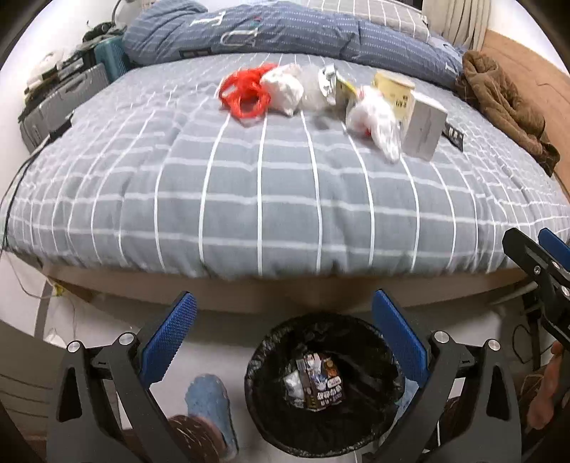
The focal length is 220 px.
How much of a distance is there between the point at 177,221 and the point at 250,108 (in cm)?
17.2

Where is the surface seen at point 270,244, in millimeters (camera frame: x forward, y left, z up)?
(172, 10, -8)

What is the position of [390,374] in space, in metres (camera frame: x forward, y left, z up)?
(0.309, -0.200, -0.261)

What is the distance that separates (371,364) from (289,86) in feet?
1.630

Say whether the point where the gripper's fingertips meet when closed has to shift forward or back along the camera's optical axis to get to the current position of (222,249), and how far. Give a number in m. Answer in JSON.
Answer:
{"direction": "forward", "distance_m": 0.041}

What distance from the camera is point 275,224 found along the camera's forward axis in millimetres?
172

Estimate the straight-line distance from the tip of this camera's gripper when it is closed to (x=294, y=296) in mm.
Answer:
167

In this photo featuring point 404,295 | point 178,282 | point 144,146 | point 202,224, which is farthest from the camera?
point 404,295

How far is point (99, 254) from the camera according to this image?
0.180 meters

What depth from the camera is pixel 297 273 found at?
184mm

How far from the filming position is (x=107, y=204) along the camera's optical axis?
0.174 metres

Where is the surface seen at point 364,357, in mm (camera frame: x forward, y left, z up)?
(375, -166, -251)

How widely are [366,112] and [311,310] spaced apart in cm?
30.6

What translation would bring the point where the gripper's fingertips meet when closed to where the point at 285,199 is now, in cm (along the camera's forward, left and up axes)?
(4.5, -0.2, 6.2)

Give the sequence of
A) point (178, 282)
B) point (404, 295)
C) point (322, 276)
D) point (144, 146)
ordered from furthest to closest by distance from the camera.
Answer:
point (404, 295) > point (178, 282) > point (144, 146) > point (322, 276)

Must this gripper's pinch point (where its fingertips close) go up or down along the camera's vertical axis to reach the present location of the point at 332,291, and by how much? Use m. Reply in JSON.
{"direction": "down", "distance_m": 0.039}

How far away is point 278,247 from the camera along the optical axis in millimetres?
173

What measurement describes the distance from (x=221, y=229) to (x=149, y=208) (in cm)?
7.4

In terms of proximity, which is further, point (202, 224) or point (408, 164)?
point (408, 164)

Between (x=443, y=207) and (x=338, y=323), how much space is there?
0.284 meters

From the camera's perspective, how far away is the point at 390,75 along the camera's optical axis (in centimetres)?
24.1

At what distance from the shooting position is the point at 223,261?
0.572 ft

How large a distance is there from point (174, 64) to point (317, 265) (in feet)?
3.104

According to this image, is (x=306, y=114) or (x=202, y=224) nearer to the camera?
(x=202, y=224)

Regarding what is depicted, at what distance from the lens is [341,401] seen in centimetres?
41.7

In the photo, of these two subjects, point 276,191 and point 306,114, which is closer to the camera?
point 276,191

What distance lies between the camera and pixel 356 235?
17.5cm
